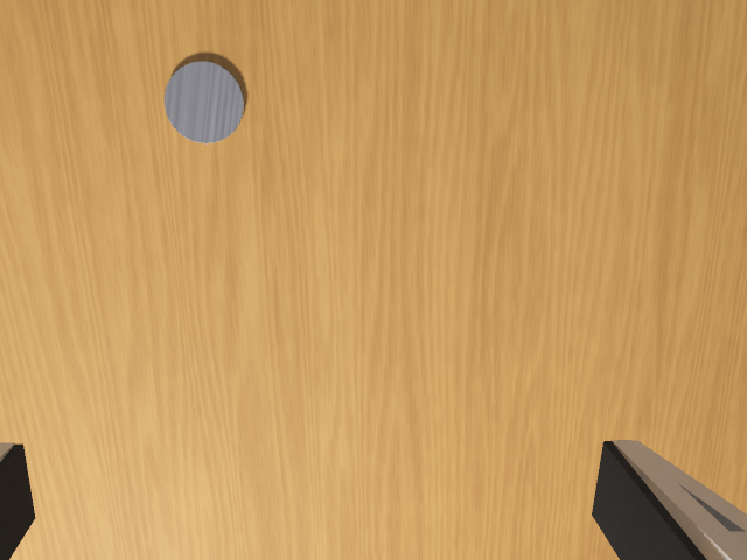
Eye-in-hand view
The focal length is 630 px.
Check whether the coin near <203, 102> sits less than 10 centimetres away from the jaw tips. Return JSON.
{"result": false}
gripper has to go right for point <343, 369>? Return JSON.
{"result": true}
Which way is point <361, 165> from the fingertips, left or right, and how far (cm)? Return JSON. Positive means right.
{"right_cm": 1.5}
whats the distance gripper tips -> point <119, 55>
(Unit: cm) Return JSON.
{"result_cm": 14.9}
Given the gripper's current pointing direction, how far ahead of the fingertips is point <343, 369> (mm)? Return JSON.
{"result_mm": 114}
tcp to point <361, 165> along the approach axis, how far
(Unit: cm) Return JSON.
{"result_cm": 11.5}
